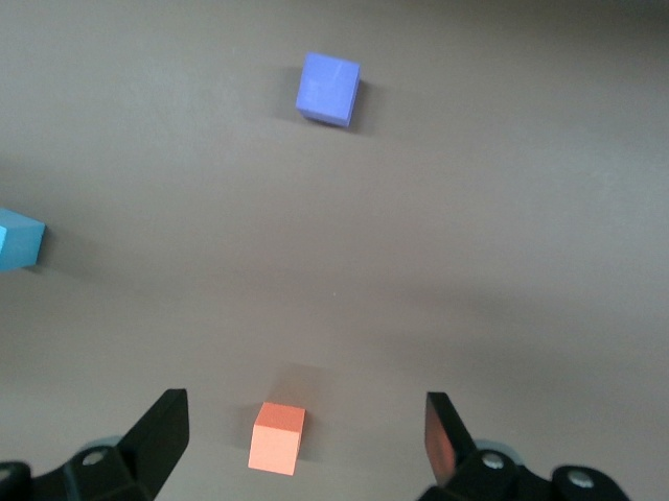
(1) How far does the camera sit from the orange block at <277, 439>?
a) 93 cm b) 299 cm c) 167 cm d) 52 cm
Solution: d) 52 cm
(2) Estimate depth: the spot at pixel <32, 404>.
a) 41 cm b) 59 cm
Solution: b) 59 cm
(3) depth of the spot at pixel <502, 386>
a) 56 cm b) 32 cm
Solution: a) 56 cm
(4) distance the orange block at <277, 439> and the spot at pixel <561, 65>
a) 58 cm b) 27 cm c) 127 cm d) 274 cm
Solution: a) 58 cm
